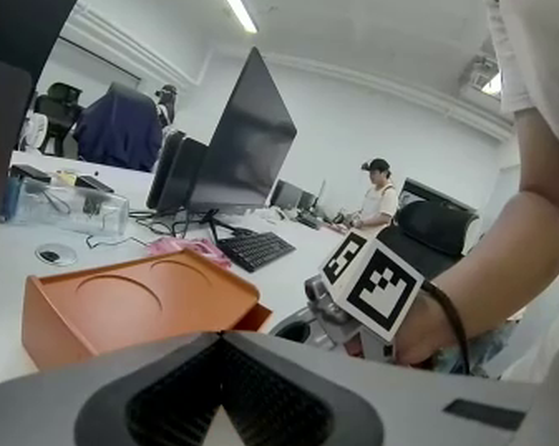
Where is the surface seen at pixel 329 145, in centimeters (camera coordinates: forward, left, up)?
(368.3, -76.9, 114.8)

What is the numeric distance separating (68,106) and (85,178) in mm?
2125

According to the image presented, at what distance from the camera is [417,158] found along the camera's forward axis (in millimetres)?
3508

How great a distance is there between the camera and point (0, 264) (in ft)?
0.651

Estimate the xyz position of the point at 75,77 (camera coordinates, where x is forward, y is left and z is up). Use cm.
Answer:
(236.5, 274.8, 206.0)

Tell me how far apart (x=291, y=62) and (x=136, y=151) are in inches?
129.16

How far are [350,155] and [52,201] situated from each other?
3747mm

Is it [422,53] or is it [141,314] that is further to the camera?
[422,53]

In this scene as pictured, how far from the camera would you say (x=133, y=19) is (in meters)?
2.323

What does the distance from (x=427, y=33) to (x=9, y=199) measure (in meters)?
4.068

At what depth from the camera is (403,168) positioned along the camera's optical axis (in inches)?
139.80

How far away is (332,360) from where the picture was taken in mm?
82

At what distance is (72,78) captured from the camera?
2333 mm

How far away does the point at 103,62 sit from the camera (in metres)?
2.656

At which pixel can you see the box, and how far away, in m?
(133,307), 0.205 m

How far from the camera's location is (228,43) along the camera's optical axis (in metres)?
3.736

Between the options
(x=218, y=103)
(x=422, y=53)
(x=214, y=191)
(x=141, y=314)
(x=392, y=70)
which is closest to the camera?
(x=141, y=314)

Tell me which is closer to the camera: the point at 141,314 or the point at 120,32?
the point at 141,314
